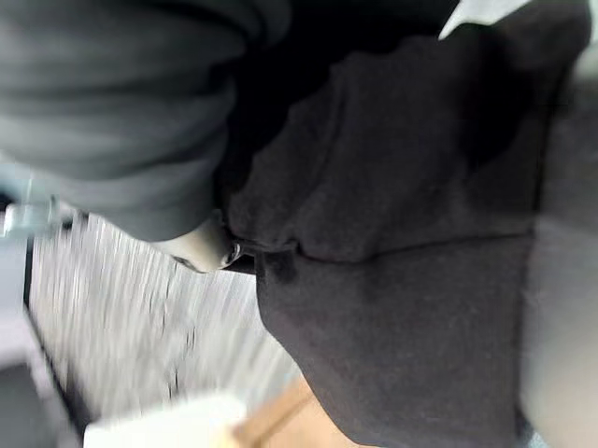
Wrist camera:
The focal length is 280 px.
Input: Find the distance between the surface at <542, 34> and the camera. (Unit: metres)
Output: The camera is 0.091 m from the surface at <542, 34>.
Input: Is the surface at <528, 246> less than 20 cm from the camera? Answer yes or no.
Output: Yes
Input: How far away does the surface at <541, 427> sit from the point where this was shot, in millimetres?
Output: 94 mm from the camera.
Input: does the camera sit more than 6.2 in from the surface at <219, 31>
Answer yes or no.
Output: No
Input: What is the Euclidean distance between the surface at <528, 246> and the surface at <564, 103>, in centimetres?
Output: Straight line: 4.8 cm.
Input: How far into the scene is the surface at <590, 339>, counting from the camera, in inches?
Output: 3.3 in from the camera.
